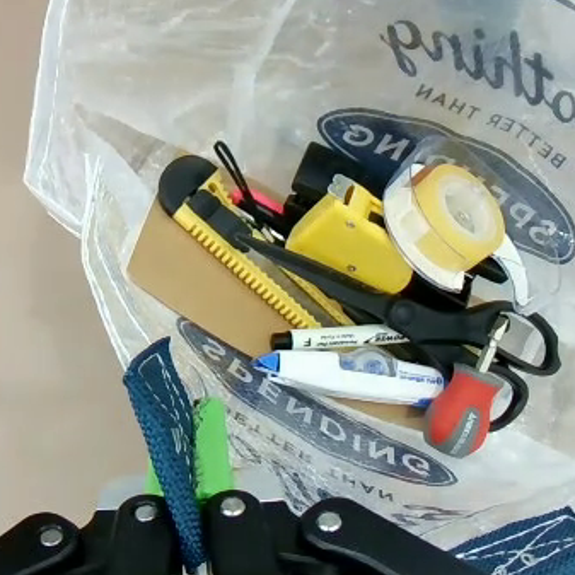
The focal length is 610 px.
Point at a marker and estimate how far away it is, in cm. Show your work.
Location: (365, 374)
Edge pixels: (346, 396), (352, 353)
Span in the image = sqrt((352 - 346)^2 + (396 - 353)^2) = 43 px
Actual span ≈ 1.6 cm
Depth = focal length * actual span / span in the image = 610 * 1.6 / 43 = 22.7 cm
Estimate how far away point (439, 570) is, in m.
0.089
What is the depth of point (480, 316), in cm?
23.6
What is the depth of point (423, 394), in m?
0.228
